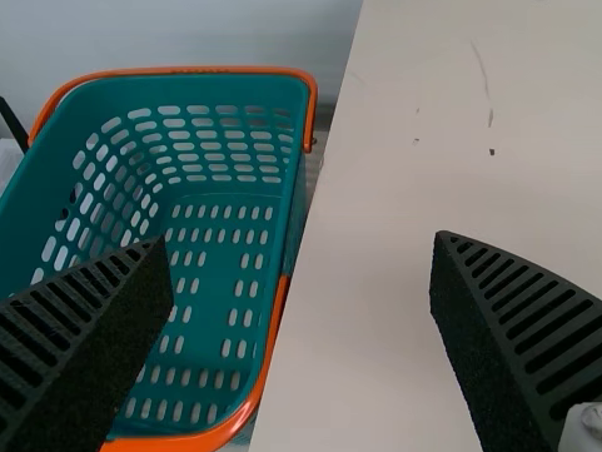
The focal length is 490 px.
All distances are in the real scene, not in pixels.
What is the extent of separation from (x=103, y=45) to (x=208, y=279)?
40.1 cm

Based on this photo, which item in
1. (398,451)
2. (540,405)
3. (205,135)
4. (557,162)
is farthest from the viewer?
(205,135)

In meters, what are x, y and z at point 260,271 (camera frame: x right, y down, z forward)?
(-0.048, 0.055, 0.601)

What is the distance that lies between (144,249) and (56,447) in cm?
5.0

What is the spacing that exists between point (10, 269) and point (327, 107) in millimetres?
463

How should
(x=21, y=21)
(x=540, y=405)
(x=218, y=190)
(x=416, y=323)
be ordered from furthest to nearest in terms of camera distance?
(x=21, y=21)
(x=218, y=190)
(x=416, y=323)
(x=540, y=405)

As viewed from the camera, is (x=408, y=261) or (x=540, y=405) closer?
(x=540, y=405)

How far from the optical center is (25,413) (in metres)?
0.077

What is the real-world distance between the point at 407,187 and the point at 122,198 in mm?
371

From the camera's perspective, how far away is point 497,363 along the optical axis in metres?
0.087

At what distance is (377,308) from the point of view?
314 mm

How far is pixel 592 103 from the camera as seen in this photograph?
1.252ft

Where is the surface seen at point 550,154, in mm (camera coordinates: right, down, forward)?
(189, -54, 361)

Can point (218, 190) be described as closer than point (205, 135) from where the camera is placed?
No

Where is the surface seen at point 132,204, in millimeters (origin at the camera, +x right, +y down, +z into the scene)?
(-205, -26, 609)

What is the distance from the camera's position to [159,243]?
12.8 centimetres

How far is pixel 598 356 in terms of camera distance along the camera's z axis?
0.082m

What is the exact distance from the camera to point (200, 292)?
1.959 ft

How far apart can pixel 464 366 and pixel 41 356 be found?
8.5cm

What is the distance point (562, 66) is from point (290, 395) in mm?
351

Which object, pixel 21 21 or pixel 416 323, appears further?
pixel 21 21

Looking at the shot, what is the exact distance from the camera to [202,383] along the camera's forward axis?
1.758 feet

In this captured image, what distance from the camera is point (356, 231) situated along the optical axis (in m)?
0.348
